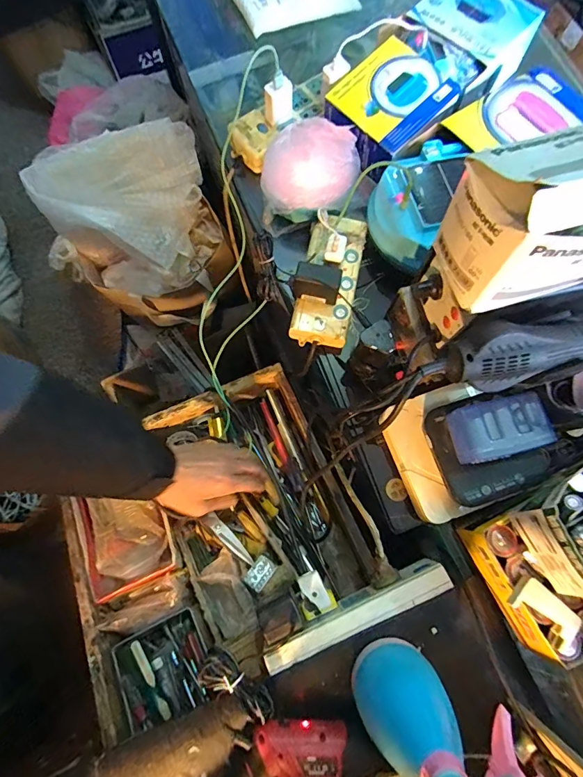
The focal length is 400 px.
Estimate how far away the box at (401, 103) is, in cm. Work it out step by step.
Opposite edges: (361, 167), (459, 85)
Physical size: about 17.5 cm
Apparent size = sqrt((459 - 361)^2 + (167 - 85)^2) = 128 px
Depth = focal length * physical size / apparent size = 400 * 17.5 / 128 = 54.7 cm
